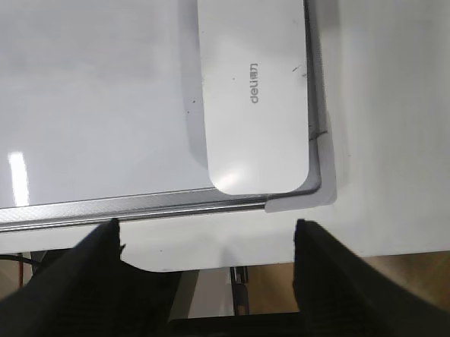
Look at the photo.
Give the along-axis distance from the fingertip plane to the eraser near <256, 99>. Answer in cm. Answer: 11.3 cm.
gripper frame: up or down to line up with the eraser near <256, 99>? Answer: Up.
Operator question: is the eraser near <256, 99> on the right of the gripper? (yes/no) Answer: yes
